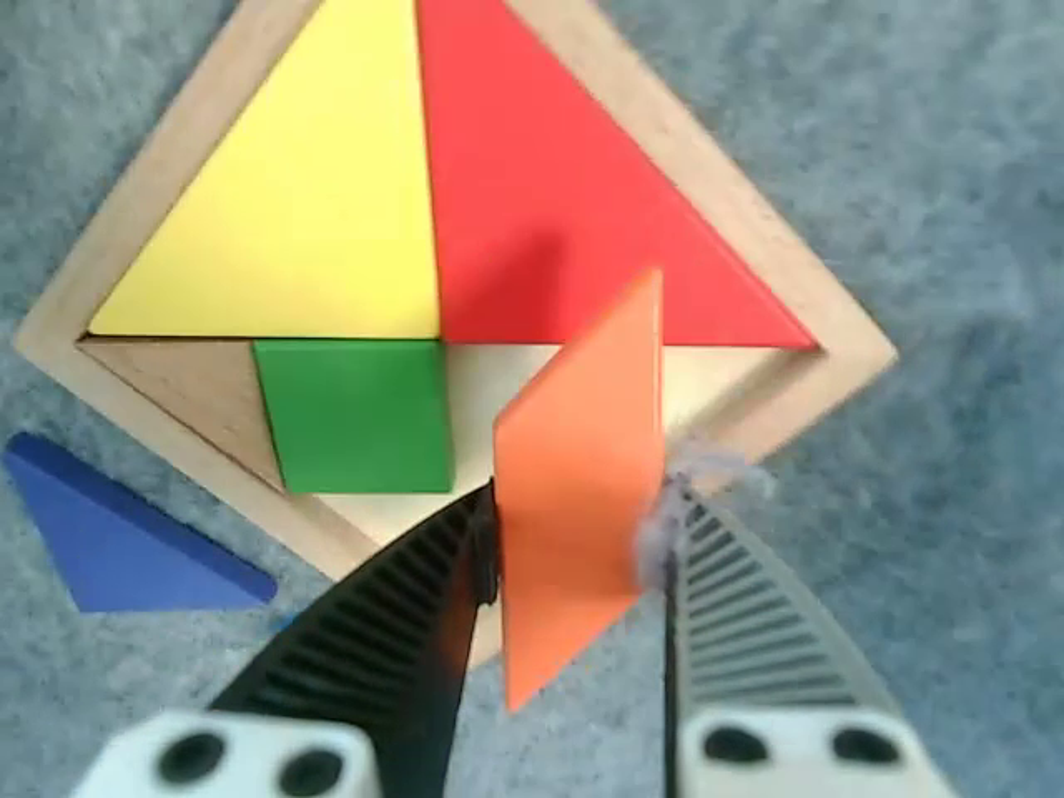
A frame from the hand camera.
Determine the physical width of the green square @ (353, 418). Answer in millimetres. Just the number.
36
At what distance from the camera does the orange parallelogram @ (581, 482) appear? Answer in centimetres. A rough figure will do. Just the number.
11
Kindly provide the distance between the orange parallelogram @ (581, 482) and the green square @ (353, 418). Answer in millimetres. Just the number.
56
